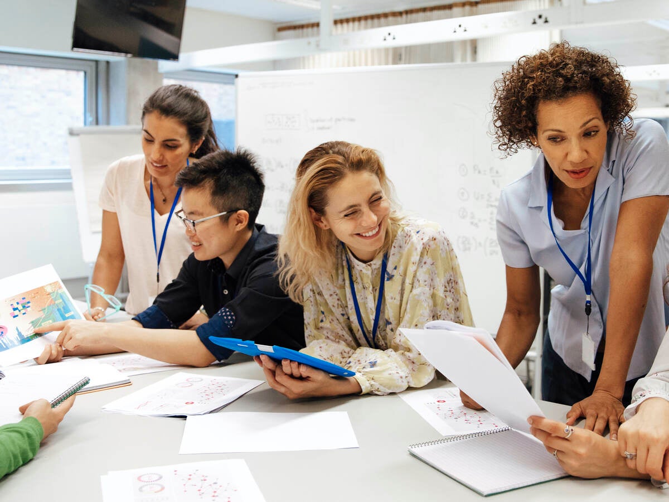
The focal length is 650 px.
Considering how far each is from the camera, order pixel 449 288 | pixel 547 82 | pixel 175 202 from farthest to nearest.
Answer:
pixel 175 202 → pixel 449 288 → pixel 547 82

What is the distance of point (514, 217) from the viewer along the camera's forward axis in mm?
1532

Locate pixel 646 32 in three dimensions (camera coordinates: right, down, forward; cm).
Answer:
(226, -158, 469)

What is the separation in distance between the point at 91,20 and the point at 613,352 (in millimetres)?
2932

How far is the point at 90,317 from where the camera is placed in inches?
80.5

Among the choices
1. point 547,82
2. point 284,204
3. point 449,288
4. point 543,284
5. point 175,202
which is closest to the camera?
point 547,82

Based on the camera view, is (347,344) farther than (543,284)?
No

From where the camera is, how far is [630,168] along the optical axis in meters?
1.39

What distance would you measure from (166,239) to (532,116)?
1350 millimetres

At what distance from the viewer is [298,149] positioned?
361 centimetres

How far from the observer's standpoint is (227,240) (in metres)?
1.82

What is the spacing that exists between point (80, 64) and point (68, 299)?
3.53m

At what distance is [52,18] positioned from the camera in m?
4.45

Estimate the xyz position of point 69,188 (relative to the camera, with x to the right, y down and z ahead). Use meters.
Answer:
(-1.97, -0.47, 4.80)

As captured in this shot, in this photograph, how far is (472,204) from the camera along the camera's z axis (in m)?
3.03

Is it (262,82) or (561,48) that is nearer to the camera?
(561,48)

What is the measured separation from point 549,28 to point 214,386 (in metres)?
2.11

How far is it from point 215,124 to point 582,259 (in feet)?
15.5

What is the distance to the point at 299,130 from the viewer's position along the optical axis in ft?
11.8

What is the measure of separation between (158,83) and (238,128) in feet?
5.17

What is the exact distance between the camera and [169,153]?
7.23ft

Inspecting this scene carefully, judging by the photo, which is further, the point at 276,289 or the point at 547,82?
the point at 276,289

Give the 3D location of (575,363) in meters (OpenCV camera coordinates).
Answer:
(0.61, 0.29, 1.63)
